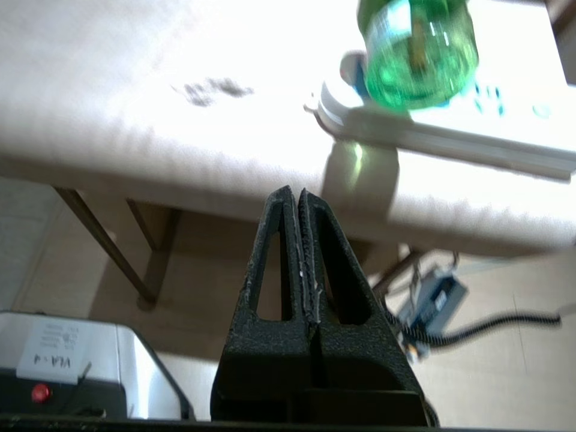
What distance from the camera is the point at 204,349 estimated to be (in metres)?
0.880

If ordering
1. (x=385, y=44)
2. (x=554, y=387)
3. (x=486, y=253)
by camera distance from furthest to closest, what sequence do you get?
(x=554, y=387)
(x=486, y=253)
(x=385, y=44)

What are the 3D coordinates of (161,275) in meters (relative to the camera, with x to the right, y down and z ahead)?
(-0.316, 0.148, 0.942)

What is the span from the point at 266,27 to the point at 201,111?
9.6 centimetres

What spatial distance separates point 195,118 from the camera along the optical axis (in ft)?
0.837

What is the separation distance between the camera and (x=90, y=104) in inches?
9.93

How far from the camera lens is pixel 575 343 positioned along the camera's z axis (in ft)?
3.373

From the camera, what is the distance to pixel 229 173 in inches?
10.00

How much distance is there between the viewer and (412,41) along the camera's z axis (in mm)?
151

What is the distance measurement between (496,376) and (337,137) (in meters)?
0.967

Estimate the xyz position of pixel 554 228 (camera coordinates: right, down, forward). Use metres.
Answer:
(0.173, 0.008, 0.260)

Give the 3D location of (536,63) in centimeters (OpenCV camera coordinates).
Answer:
(18.1, -11.1, 29.3)

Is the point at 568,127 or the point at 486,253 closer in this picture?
the point at 568,127

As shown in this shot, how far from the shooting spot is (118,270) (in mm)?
931

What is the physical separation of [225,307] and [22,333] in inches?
16.64

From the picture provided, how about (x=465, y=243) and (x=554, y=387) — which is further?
(x=554, y=387)

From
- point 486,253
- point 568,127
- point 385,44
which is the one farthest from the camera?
point 486,253

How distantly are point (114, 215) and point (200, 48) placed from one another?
32.62 inches

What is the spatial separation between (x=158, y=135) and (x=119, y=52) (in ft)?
0.257

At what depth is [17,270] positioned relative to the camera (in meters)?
0.902

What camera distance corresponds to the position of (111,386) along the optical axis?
0.653 m

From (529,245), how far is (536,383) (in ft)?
3.012
